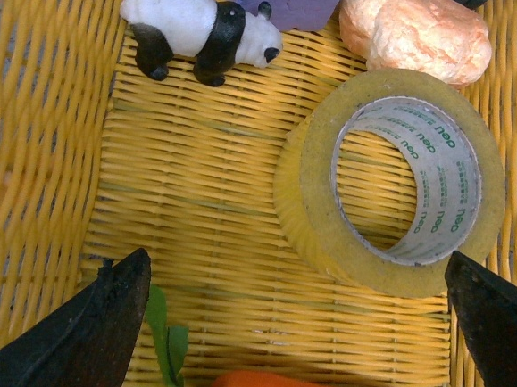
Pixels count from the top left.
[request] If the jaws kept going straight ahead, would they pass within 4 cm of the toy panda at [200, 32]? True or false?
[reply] false
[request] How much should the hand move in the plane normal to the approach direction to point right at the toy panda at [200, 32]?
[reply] left by 39 mm, then up by 51 mm
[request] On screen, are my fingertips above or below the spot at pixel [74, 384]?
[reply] above
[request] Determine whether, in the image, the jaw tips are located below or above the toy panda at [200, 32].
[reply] below
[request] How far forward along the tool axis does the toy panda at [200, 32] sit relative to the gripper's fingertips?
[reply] 103 mm
